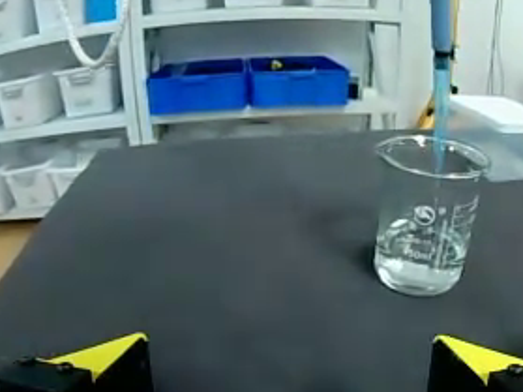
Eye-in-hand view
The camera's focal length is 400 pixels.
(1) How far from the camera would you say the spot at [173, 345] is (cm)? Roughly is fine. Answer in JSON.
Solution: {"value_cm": 20}
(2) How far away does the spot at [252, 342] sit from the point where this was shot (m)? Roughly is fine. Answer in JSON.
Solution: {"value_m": 0.20}
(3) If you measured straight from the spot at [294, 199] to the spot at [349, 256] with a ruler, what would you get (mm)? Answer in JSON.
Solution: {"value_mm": 96}
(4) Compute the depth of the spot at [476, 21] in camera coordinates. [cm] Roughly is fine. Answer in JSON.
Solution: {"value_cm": 192}
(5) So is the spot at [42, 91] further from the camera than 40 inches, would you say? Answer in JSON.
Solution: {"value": true}
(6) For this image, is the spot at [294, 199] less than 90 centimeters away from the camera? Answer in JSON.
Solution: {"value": true}
